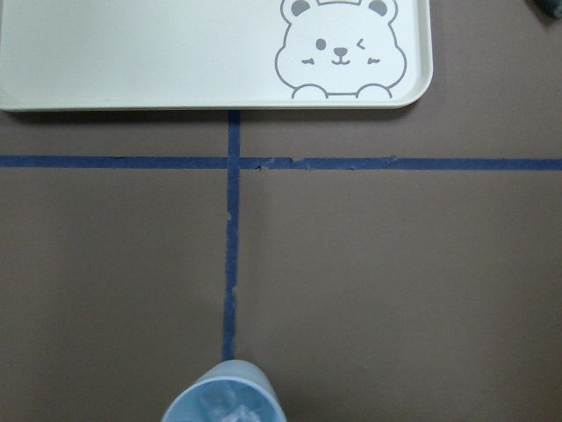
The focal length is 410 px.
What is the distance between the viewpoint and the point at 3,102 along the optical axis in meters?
0.336

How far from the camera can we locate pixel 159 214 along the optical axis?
33.2cm

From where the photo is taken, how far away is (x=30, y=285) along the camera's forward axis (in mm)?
323

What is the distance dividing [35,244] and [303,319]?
224mm

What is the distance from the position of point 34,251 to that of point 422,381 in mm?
327

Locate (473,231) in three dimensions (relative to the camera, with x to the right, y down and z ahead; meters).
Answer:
(0.159, 0.018, 0.337)

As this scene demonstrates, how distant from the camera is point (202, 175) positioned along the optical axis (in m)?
0.337

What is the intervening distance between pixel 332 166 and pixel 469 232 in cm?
12.6

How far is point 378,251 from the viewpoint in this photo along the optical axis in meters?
0.333

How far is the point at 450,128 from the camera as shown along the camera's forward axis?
1.136 feet

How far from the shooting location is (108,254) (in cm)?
32.7

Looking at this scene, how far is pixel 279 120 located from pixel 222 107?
0.048m

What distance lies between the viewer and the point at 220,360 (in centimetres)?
32.0

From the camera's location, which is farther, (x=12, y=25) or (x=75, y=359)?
(x=12, y=25)

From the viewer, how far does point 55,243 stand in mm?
327

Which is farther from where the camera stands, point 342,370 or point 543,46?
point 543,46

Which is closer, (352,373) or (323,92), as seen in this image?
(352,373)

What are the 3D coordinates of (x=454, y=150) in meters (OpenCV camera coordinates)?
(0.146, -0.050, 0.344)

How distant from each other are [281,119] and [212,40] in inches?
3.57

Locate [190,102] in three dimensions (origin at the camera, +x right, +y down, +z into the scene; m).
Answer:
(-0.076, -0.090, 0.340)

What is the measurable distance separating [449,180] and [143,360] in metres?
0.288
